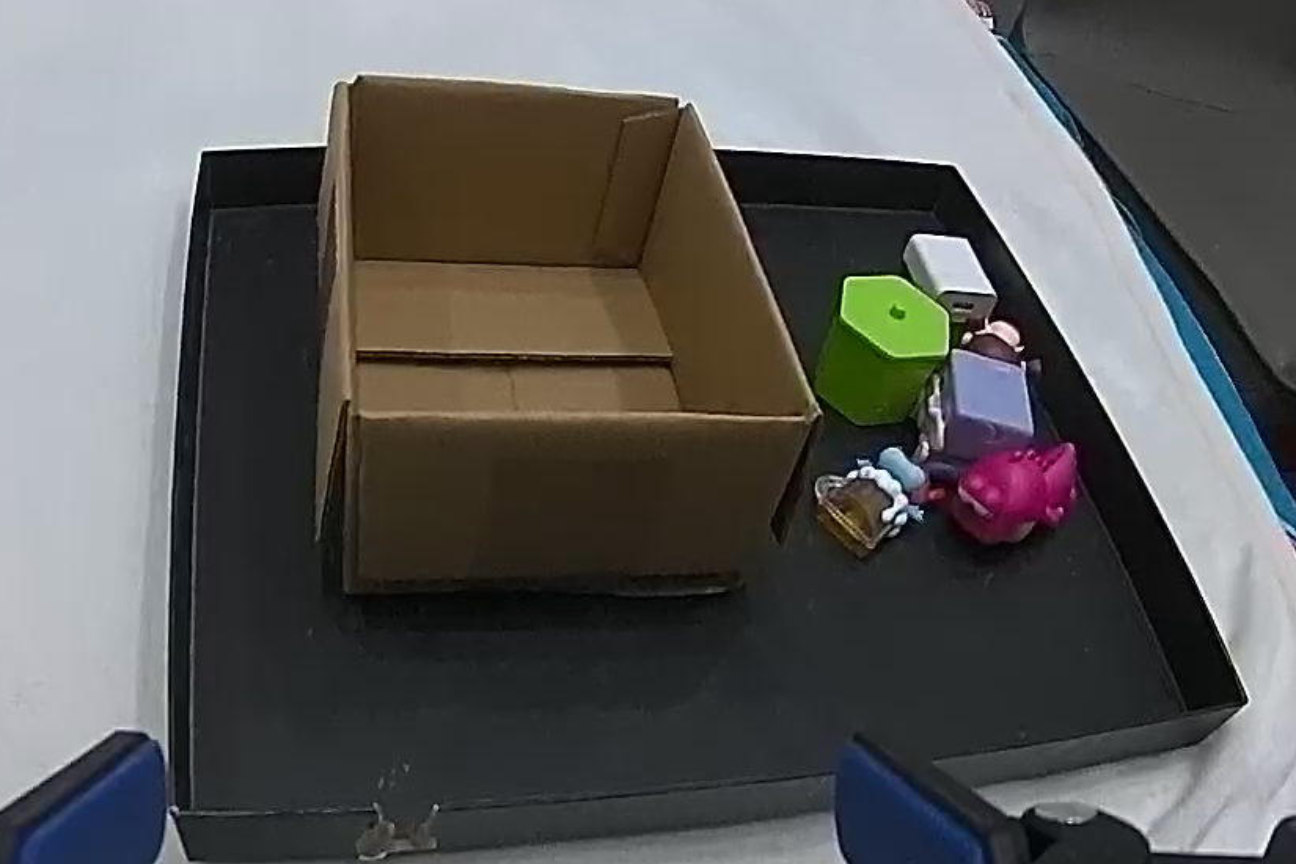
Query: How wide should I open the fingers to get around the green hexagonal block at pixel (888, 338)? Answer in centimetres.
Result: 4.8 centimetres wide.
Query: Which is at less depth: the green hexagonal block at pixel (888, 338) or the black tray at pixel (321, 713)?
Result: The black tray is in front.
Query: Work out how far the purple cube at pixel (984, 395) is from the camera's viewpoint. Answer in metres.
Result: Roughly 0.466 metres.
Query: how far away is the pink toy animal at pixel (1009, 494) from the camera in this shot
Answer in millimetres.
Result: Roughly 444 millimetres.
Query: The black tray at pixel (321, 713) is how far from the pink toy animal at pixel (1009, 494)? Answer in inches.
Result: Somewhere around 11.1 inches.
